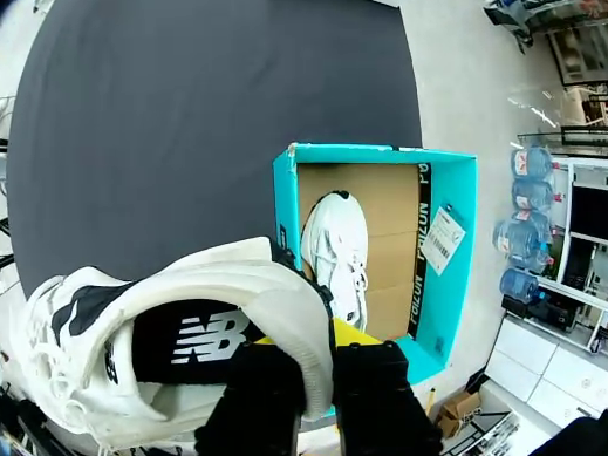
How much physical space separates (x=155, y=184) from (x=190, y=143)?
0.088 metres

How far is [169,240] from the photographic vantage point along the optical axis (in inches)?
14.38

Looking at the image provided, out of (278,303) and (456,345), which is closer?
(278,303)

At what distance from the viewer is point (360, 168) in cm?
41.3

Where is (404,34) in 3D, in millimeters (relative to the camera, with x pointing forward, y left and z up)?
(393, -218, 439)

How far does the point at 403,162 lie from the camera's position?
0.411 m

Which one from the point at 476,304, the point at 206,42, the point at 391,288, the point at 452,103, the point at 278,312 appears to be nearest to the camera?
the point at 278,312

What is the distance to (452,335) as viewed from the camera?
1.185 feet

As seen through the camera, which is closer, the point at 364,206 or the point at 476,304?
the point at 364,206

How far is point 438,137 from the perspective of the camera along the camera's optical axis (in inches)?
52.61

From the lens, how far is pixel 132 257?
352 millimetres

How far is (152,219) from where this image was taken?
353 mm

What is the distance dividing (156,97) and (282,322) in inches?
16.59

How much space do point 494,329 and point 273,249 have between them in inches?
116.44

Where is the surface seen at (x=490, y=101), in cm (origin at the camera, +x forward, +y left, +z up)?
(140.6, -152.8, 106.8)

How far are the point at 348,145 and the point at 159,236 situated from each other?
32.4 centimetres

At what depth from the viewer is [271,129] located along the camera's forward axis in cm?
37.5

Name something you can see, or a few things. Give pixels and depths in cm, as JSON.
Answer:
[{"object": "open shoebox", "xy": [449, 176], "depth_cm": 35.9}]
